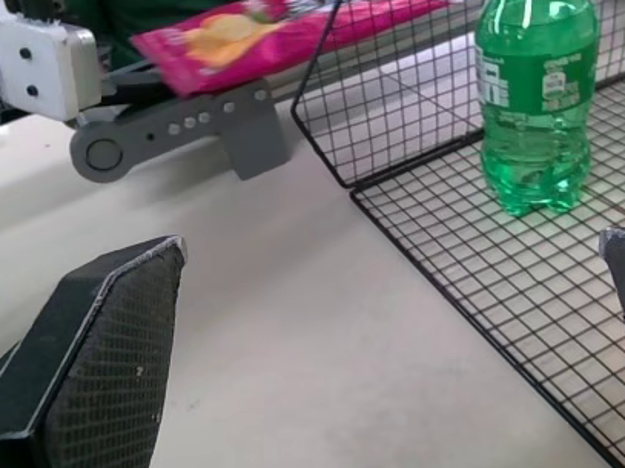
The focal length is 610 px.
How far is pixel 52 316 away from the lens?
0.233 feet

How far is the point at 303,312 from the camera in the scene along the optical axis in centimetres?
32.5

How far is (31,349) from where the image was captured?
66 millimetres

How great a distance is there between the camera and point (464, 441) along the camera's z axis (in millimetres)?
244

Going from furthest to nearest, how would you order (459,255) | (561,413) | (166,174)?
(166,174), (459,255), (561,413)

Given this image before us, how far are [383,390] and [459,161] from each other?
0.200 metres

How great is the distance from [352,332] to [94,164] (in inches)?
8.26

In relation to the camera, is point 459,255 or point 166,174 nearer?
point 459,255

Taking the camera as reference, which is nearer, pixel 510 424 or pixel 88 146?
pixel 510 424

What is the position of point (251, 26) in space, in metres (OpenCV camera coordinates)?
(-0.046, -0.156, 0.456)

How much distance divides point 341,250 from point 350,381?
0.100m

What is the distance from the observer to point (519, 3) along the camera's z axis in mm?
286

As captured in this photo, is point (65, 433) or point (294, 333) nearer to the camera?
point (65, 433)

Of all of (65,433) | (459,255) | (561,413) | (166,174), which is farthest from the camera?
(166,174)

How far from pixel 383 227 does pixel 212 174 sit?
16.3 cm

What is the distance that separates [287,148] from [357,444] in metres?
0.274

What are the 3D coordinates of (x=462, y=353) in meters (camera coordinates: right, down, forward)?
(0.070, 0.056, 0.280)

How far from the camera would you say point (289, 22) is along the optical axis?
0.441 metres

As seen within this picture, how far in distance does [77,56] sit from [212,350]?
166 millimetres

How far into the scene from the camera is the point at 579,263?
0.310 meters

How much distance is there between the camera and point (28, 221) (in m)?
0.471

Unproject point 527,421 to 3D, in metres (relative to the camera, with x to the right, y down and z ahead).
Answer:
(0.088, 0.077, 0.245)

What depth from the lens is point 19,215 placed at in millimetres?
481
